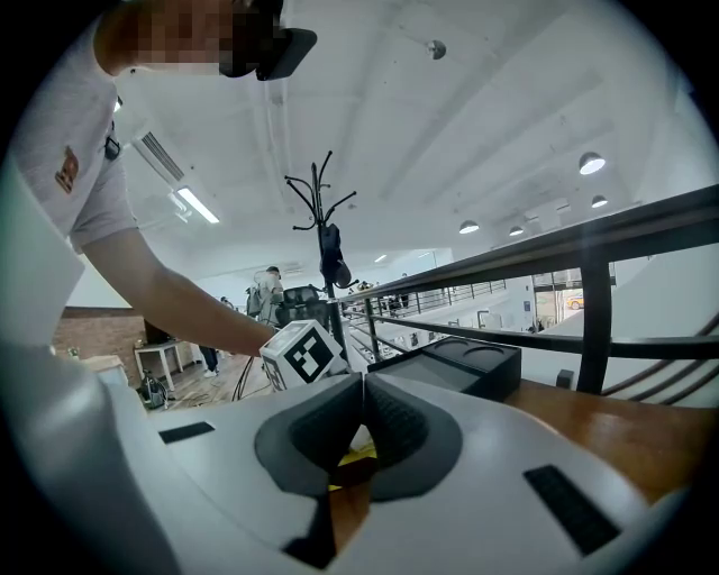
Estimate depth: the spot at pixel x=398, y=251. (Unit: m) Number only.
5.5
Compute the depth of the spot at pixel x=364, y=230 in camera coordinates. (Unit: m) Number only.
4.8
How far away from the viewer does the spot at pixel x=235, y=254 sit (m)? Number only.
4.0
Please identify which of the spot at pixel x=417, y=258 and the spot at pixel x=249, y=147 is nearest the camera.
spot at pixel x=249, y=147
Tell me the distance from the viewpoint to the spot at pixel x=447, y=215. (Unit: m) Number only.
5.4
Tell me how far it is between the spot at pixel x=235, y=254 and the spot at pixel x=447, y=215. (Unit: m) Number only.
6.9
What depth would a depth sensor at the camera report for the spot at pixel x=510, y=320 (m)? Number only.
5.3
